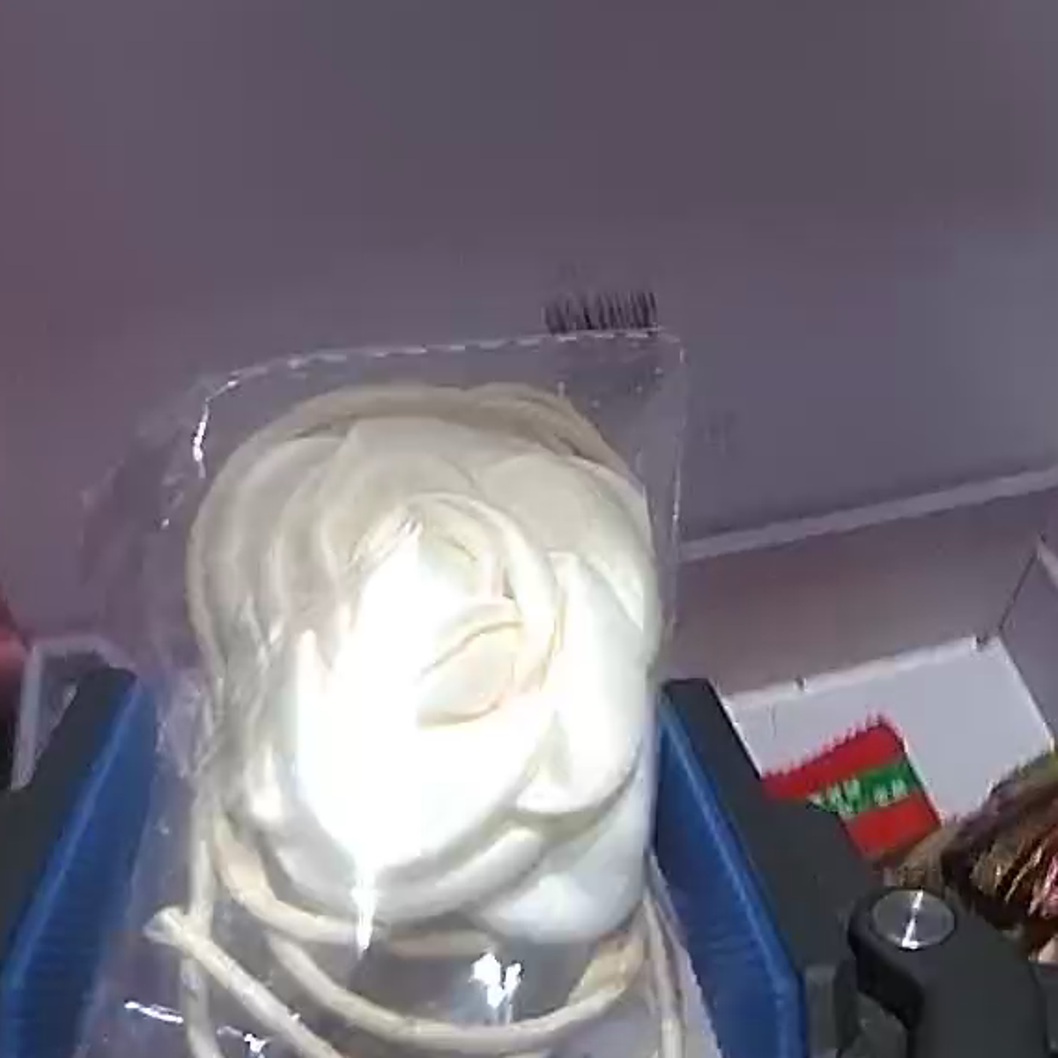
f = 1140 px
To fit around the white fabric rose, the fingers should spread 4.2 centimetres.
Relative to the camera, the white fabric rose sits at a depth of 10.3 centimetres.
